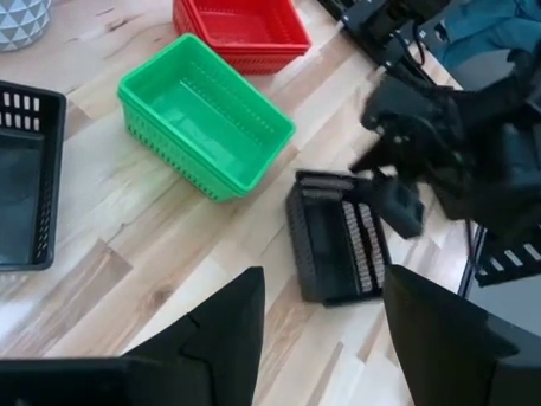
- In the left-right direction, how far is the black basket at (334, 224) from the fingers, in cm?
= right by 4.4
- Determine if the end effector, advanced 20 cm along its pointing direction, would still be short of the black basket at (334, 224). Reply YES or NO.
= YES
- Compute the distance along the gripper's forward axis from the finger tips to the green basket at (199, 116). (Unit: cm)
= 36.2
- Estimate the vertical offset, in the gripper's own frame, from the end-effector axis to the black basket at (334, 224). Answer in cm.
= down by 11.4
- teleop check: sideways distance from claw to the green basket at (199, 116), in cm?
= left by 11.6
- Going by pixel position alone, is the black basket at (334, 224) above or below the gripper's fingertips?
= above
